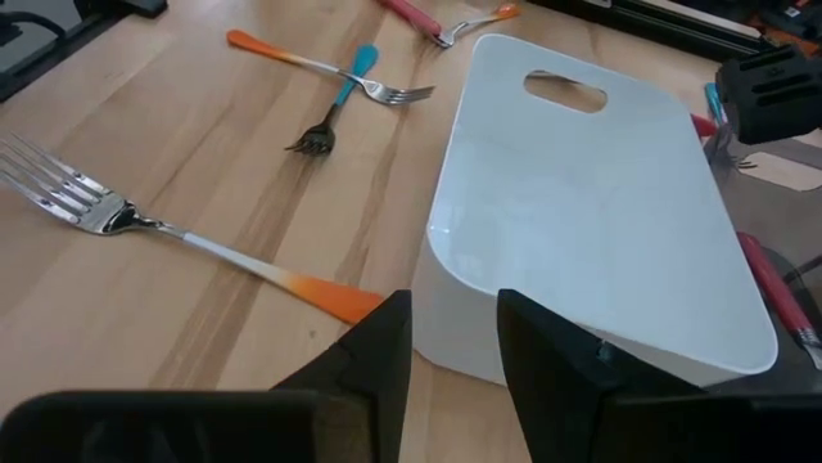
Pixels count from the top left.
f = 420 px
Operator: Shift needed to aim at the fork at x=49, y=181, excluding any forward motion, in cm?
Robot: Left by 20 centimeters / up by 0 centimeters
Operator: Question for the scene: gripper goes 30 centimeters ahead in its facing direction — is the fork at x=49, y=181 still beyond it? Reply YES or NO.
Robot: NO
